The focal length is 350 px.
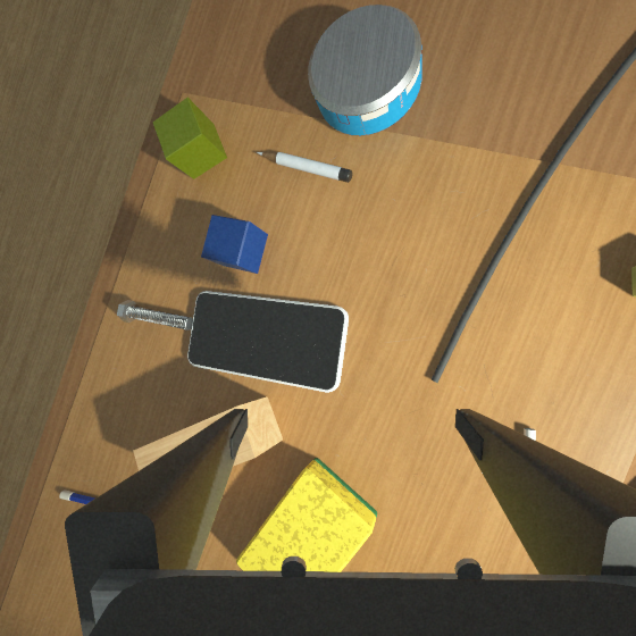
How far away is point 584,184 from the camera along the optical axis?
23.8 centimetres

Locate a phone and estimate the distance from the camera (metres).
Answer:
(269, 340), 0.290 metres

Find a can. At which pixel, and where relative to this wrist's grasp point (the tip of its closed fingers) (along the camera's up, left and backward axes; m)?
(367, 69), offset (0.225, -0.021, -0.099)

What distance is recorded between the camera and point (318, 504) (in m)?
0.25

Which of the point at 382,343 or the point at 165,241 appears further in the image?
the point at 165,241

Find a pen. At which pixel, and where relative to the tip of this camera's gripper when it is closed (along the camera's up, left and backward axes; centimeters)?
[310, 166], offset (17.0, 2.1, -13.4)

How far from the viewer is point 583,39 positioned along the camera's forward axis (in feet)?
0.81

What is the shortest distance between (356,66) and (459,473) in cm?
30.4

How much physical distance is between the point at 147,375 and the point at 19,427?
1598 millimetres

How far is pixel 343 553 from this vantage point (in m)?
0.24

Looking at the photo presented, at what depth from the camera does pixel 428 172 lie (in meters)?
0.27

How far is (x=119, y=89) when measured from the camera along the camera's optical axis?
1427 mm

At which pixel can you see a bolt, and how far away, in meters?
[135,311], 0.326 meters

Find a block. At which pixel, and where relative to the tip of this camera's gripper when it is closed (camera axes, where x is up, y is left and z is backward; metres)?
[234,243], offset (0.103, 0.080, -0.120)

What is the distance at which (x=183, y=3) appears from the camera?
136.1 centimetres

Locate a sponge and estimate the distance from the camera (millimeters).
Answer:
[312,525], 247 millimeters

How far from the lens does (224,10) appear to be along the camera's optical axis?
1.121 ft

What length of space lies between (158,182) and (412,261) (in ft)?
0.86

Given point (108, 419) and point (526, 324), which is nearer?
point (526, 324)

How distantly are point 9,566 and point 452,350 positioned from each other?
50.0 cm

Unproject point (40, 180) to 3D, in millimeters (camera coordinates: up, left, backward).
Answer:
(603, 1213, -1527)

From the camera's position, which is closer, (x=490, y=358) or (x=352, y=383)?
(x=490, y=358)

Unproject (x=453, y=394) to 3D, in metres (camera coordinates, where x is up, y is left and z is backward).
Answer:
(-0.055, -0.098, -0.253)
